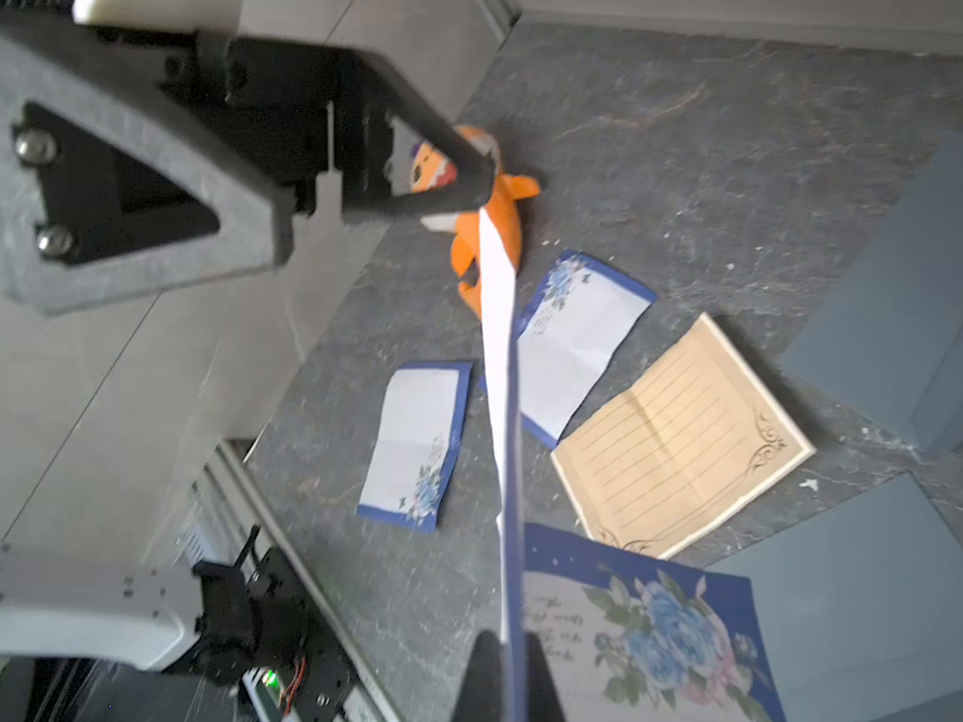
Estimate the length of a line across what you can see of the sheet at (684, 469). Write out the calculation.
True span ≈ 12.9 cm
Endpoints: (623, 393), (725, 520)
Span in the image = √((725 − 623)² + (520 − 393)²) = 163 px
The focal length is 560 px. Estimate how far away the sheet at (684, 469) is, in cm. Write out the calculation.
Depth = focal length × true span / span in the image = 560 × 12.9 / 163 = 44.3 cm
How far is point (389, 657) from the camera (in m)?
0.54
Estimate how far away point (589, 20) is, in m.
0.72
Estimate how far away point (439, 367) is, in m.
0.63
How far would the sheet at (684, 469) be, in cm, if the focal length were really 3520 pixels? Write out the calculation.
Depth = focal length × true span / span in the image = 3520 × 12.9 / 163 = 278.6 cm
